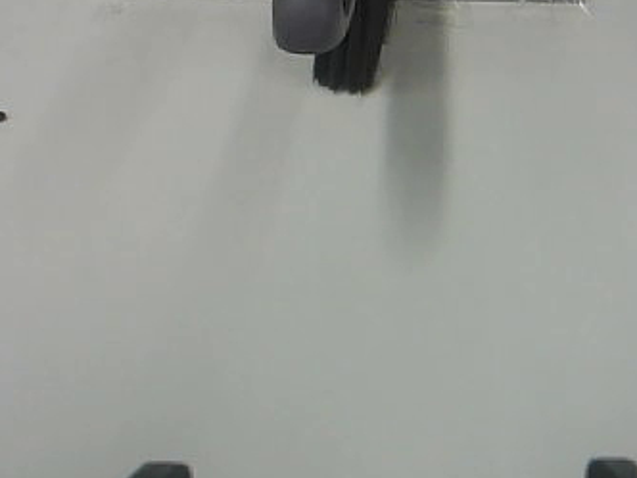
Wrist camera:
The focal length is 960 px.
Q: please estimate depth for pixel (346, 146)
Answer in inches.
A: 19.5
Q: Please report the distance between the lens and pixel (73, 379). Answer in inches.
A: 16.2
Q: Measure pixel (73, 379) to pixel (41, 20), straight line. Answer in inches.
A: 10.2
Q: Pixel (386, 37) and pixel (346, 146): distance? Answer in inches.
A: 3.7
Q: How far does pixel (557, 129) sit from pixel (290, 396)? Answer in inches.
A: 8.2
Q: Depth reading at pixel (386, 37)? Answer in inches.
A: 21.9
